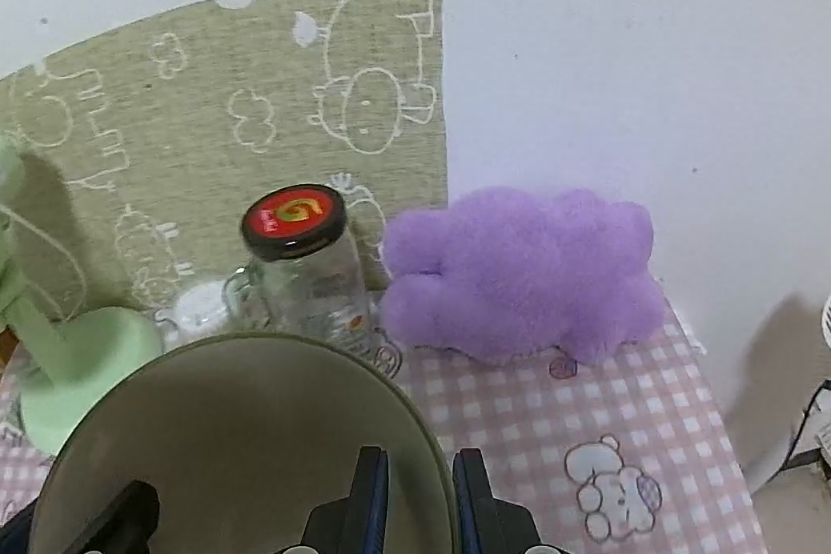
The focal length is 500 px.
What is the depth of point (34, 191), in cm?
34.3
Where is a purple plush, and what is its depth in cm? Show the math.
Pixel: (498, 276)
Edges: (522, 192), (522, 354)
Size in pixels = 354 - 192 = 162 px
Real size ≈ 12.2 cm
Depth = focal length · real size / size in pixels = 500 · 12.2 / 162 = 37.7 cm
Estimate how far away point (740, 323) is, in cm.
52.5
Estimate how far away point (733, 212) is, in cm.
40.6
